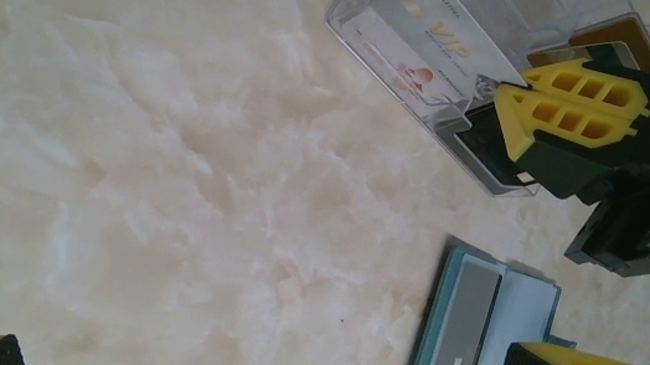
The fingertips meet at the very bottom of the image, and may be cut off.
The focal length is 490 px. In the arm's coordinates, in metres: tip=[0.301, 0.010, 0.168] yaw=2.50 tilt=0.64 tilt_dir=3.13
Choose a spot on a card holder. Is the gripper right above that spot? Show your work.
Card holder: pixel (486, 320)
Where the gripper would land: (88, 231)
Gap right in the image ≈ 0.287 m
Gap up in the image ≈ -0.094 m
Image right, in the arm's axes = (cos(yaw), sin(yaw)) = (cos(2.50), sin(2.50)) = (-0.801, 0.598)
Image up, in the arm's axes = (-sin(yaw), cos(yaw)) = (-0.598, -0.801)
Move = gap right * image right + gap up * image up = 0.287 * (-0.801, 0.598) + (-0.094) * (-0.598, -0.801) = (-0.174, 0.247) m
Target = tip + move = (0.301, 0.010) + (-0.174, 0.247) = (0.127, 0.257) m
Distance to move = sqrt((-0.174)^2 + 0.247^2) = 0.302 m
Lined up (within 0.02 m)? 0.302 >= 0.02, so no
